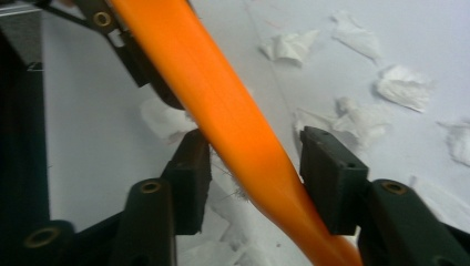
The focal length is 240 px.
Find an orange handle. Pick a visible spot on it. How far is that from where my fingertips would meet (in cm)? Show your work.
Where the fingertips would meet: pixel (253, 146), depth ≈ 11.2 cm
Orange handle: pixel (186, 58), depth ≈ 8.1 cm
Forward = object depth - fingertip depth = 8.1 - 11.2 = -3.1 cm
Right of the fingertips ≈ -2.5 cm
Down from the fingertips ≈ -3.2 cm
Distance = sqrt(forward^2 + right^2 + down^2) = sqrt((-3.1)^2 + (-2.5)^2 + (-3.2)^2) = 5.1 cm
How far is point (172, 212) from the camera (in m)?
0.061
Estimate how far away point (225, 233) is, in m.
0.174
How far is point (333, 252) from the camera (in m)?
0.083
